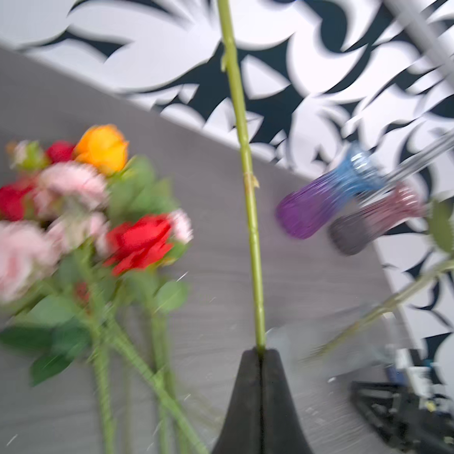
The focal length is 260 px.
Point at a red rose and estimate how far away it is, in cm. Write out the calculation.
Location: (137, 242)
Endpoints: (130, 223), (146, 267)
Size in the image = √((146 − 130)² + (267 − 223)²) = 47 px
True size ≈ 5.2 cm
Depth = focal length × true size / size in the image = 260 × 5.2 / 47 = 28.8 cm
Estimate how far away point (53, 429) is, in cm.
25.4
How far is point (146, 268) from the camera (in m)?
0.31
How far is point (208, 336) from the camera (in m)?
0.39
